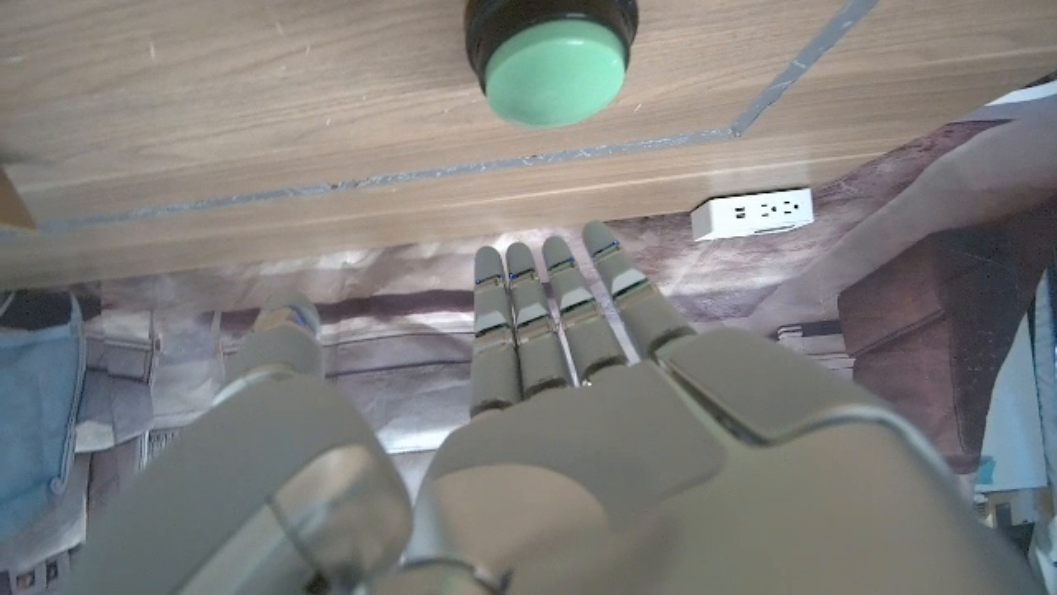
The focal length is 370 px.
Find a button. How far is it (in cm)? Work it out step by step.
Pixel: (554, 66)
Endpoints: (469, 64), (628, 64)
Size in pixels = 628 - 469 = 159 px
Actual size: about 7.4 cm
Distance from the camera = focal length * actual size / size in pixels = 370 * 7.4 / 159 = 17.2 cm
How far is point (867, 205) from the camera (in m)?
0.549
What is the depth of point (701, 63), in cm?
22.3
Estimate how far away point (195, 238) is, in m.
0.479
